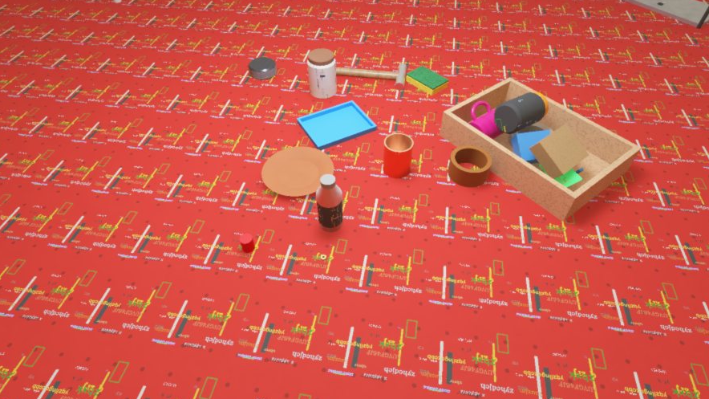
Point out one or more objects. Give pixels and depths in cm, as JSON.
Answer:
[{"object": "jar", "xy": [520, 112], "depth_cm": 101.3}, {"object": "mug", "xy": [397, 160], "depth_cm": 100.1}, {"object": "cylinder", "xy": [247, 242], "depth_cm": 87.7}, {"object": "bottle", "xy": [330, 204], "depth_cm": 86.8}]

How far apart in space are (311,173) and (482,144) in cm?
41.8

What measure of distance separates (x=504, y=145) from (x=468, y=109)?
5.28 inches

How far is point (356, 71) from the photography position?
133.0 centimetres

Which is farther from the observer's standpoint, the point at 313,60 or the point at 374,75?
the point at 374,75

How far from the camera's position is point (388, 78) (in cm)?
132.3

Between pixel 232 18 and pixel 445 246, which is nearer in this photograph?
pixel 445 246

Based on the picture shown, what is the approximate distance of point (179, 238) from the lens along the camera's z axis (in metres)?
0.928

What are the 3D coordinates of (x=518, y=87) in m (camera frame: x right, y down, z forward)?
(0.448, -0.307, 1.182)

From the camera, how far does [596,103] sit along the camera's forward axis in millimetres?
1247

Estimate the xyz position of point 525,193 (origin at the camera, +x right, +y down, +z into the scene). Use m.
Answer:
(0.395, -0.015, 0.999)

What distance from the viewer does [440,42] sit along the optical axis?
149.4cm

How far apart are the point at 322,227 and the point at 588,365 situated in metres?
0.554

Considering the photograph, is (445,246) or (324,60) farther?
(324,60)

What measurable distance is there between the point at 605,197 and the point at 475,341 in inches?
19.78

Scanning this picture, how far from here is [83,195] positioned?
1.015 m

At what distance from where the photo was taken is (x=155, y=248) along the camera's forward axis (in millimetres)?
909

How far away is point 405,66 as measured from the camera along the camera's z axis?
1348mm
